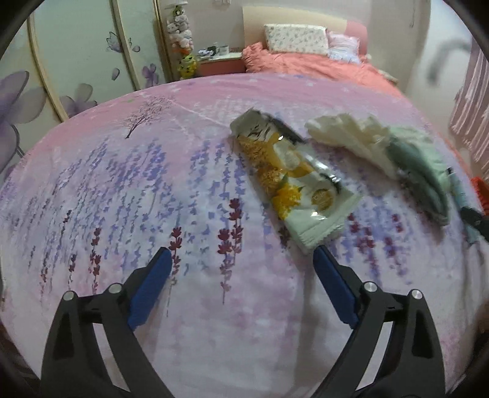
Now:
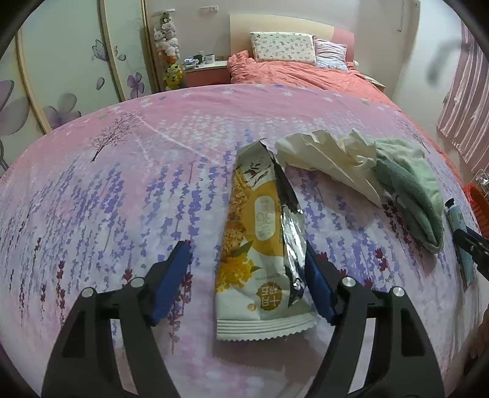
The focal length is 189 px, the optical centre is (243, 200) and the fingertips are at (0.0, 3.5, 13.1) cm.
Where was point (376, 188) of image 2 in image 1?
[392, 165]
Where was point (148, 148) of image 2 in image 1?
[186, 126]
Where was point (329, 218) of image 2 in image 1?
[354, 185]
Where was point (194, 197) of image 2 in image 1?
[238, 164]
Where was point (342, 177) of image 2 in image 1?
[363, 153]
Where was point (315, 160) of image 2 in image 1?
[340, 138]
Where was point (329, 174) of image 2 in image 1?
[352, 151]
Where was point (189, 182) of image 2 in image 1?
[231, 153]
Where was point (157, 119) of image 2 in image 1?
[190, 101]
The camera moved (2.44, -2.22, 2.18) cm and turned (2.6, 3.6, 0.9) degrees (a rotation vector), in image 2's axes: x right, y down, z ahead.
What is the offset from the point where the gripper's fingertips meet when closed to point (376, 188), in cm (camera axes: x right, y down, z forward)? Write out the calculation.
Same point in image 1: (392, 165)
Lens distortion: too large to triangulate
Estimated depth ≈ 13.9 cm
Right of the camera ≈ 12.1 cm
Down from the camera ≈ -1.0 cm
From the fingertips = (right, down, depth) - fingertips = (12.1, -1.0, 13.9) - (0.0, 3.5, 13.1) = (12.1, -4.5, 0.8) cm
Between the fingers? no
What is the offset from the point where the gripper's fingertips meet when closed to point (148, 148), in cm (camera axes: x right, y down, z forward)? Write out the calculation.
Same point in image 1: (186, 126)
Lens distortion: too large to triangulate
Estimated depth ≈ 19.4 cm
Right of the camera ≈ -11.1 cm
Down from the camera ≈ -5.9 cm
From the fingertips = (right, down, depth) - fingertips = (-11.1, -5.9, 19.4) - (0.0, 3.5, 13.1) = (-11.1, -9.4, 6.3) cm
Between the fingers? no
